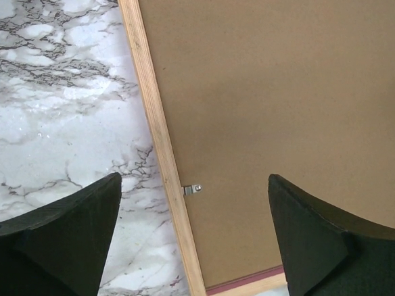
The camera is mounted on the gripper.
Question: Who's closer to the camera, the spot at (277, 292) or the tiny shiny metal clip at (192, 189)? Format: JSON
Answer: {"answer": "tiny shiny metal clip at (192, 189)"}

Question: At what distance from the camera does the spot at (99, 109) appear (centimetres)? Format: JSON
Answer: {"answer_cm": 23.3}

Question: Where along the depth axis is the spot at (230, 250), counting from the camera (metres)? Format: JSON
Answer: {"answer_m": 0.267}

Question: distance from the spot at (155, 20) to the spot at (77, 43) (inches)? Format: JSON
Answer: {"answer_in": 2.7}

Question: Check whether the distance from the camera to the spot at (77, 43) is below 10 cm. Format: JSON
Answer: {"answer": false}

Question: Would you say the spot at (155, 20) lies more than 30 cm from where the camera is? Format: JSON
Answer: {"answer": false}

